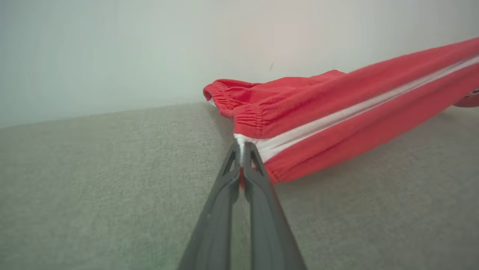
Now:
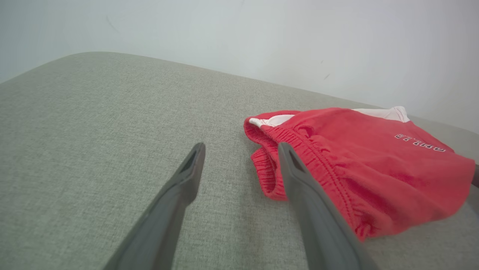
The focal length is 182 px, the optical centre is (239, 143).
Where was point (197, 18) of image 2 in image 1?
[71, 42]
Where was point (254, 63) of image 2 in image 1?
[178, 78]
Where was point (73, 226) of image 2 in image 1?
out of view
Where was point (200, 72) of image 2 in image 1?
[71, 137]
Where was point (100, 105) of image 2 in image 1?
out of view
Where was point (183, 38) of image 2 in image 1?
[65, 74]
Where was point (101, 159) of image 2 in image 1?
out of view
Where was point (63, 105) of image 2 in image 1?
out of view
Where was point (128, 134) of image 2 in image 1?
out of view
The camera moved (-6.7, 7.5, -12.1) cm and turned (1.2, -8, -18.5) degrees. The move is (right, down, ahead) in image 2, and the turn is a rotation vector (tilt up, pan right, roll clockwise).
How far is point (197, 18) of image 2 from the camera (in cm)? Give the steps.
In image 1: (71, 42)
Lens distortion: too large to triangulate
Depth by eye ≈ 44.4 cm
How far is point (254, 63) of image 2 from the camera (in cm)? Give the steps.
In image 1: (178, 78)
Lens distortion: small
Corrected for the turn = (178, 78) rotated by (-1.2, 8, 18.5) degrees = (227, 73)
Disparity in x = 227 - 254 = -27 px
Pixels from centre = 227 - 239 = -12 px
Depth = (focal length * move right - pixels from centre * move ahead) / disparity = (182 * (-6.7) - (-12) * (-12.1)) / (-27) = (-1219.4 - 145.2) / (-27) = -1364.6 / (-27) = 50.5 cm
